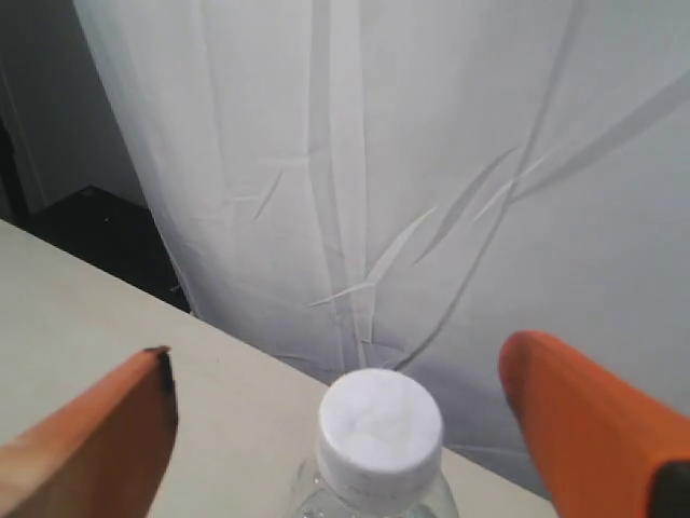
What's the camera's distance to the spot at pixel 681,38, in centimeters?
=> 26.2 cm.
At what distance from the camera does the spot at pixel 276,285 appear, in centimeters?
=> 53.8 cm.
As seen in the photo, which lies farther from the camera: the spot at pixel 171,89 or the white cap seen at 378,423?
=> The spot at pixel 171,89.
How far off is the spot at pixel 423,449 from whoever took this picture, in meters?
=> 0.146 m.
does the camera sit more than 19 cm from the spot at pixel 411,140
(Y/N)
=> Y.
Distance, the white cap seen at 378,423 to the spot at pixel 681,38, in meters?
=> 0.242 m.
